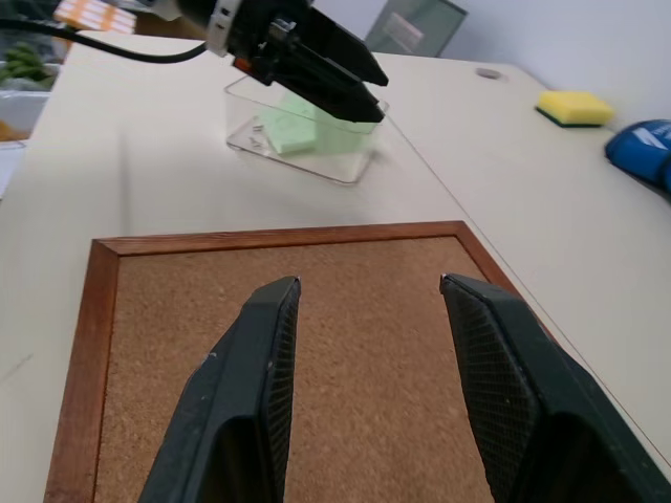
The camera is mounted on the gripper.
Estimate, in the real 3D scene, the distance from the spot at column 383, row 195 to the spot at column 311, row 94. 0.150 m
Estimate, in the real 3D scene, the distance from the pale green note located at column 296, row 124 to the spot at column 120, row 322. 0.232 m
Estimate, in the real 3D scene, the distance from the spot at column 172, row 314 to the spot at column 130, row 332. 0.024 m
